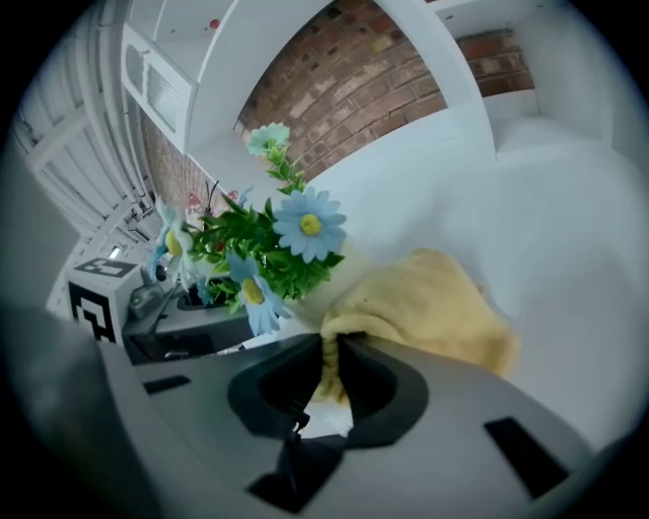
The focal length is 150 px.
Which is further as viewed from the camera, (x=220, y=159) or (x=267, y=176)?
(x=267, y=176)

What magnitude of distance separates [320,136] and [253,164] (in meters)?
0.33

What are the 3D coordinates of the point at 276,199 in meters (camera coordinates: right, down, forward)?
(-0.241, -0.271, 0.667)

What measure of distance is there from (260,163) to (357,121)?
464 mm

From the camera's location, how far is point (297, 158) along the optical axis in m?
0.63

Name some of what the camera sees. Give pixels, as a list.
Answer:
- yellow cloth (427,304)

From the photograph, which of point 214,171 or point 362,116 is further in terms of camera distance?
point 214,171

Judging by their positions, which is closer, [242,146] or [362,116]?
[362,116]

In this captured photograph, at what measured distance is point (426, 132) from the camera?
1.011 ft

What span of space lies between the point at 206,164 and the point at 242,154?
17.5 centimetres

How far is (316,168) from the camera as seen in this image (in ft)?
2.11

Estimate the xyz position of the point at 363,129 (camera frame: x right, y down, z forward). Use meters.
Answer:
(0.125, -0.453, 0.441)

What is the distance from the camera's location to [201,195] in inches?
47.47

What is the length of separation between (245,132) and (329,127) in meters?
0.45

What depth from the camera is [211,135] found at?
1.417 feet

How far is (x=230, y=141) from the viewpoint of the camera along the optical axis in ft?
1.69

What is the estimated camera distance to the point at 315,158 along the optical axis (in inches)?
23.81

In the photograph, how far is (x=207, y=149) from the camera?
444 millimetres
